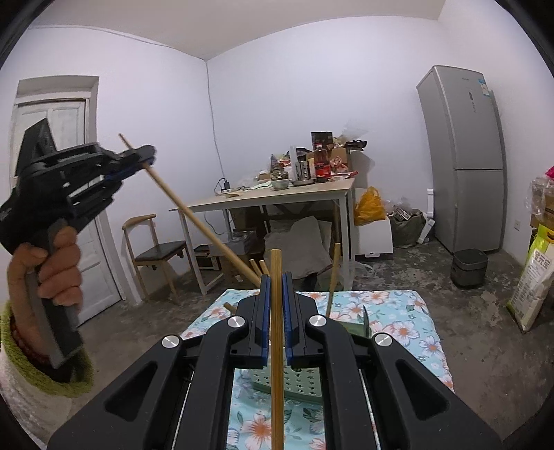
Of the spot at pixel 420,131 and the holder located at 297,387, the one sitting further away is the spot at pixel 420,131.
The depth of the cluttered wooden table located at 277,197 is 1.08 m.
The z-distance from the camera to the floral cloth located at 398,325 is 0.35 m.
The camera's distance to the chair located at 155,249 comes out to 1.60 m.
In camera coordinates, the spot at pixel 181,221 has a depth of 1.46 m.
